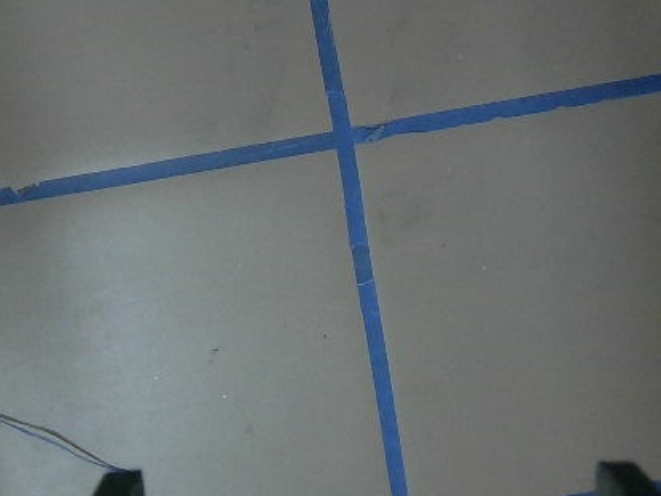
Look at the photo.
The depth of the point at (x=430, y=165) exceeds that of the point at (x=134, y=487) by 11.1 inches.
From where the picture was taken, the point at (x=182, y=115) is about 16.2 inches away.
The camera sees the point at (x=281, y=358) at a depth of 17.3 inches.
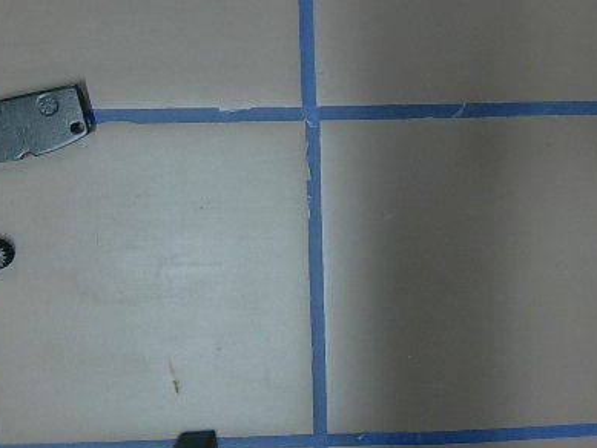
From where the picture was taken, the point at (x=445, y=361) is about 20.2 inches away.
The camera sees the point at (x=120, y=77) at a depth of 19.5 inches.
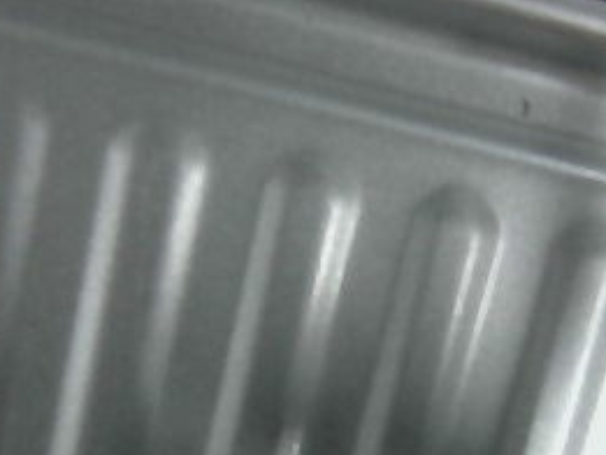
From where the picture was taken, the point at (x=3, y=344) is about 5.7 inches away.
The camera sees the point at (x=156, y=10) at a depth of 5.6 inches.
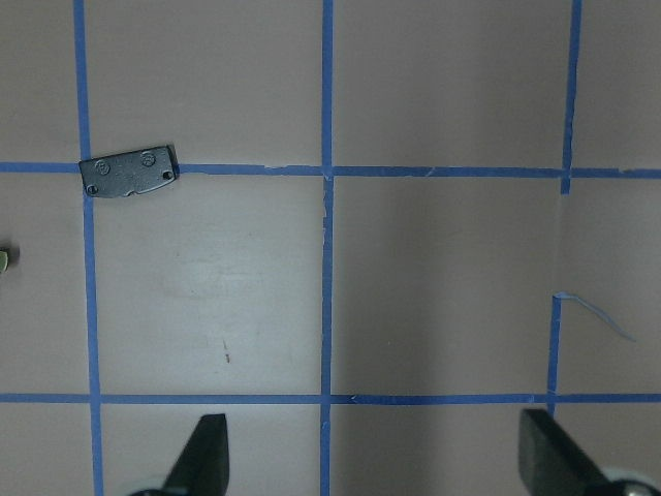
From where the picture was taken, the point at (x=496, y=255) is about 19.4 inches away.
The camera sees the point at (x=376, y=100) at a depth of 18.6 inches.
